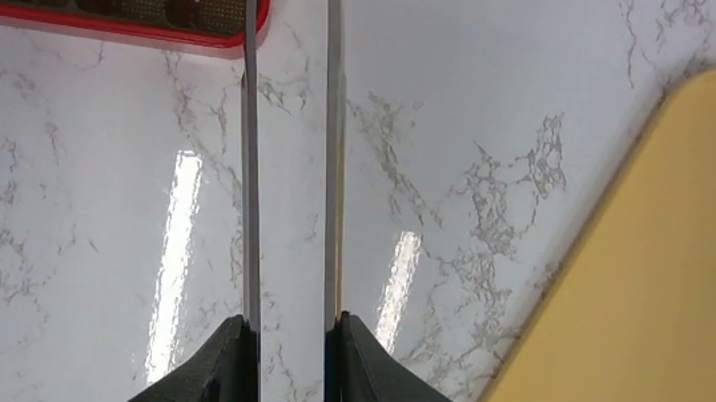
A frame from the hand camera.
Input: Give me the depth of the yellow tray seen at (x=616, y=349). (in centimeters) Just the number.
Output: 36.0
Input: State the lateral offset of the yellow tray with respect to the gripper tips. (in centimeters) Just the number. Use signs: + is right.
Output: 22.4
